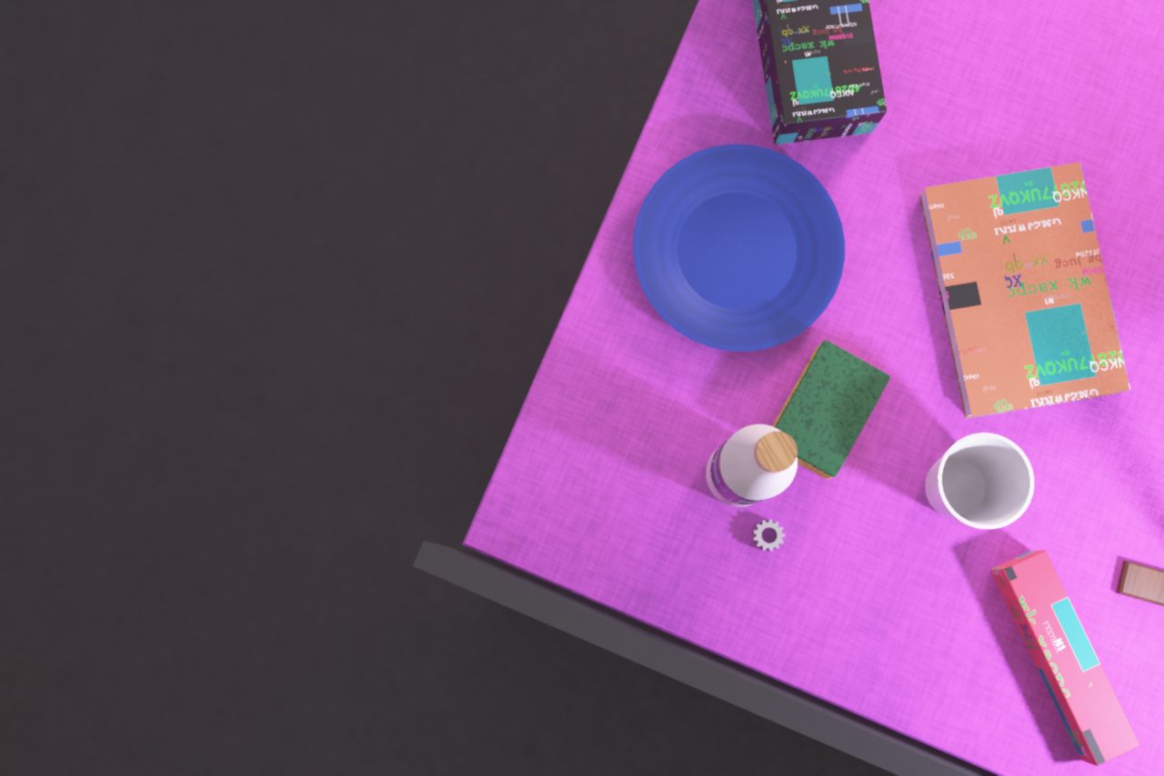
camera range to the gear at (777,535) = 4 feet
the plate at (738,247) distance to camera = 4 feet
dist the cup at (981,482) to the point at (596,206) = 4 feet
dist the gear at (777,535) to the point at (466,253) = 4 feet
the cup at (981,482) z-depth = 4 feet
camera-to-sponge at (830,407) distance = 4 feet
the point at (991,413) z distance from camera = 4 feet
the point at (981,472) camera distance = 4 feet
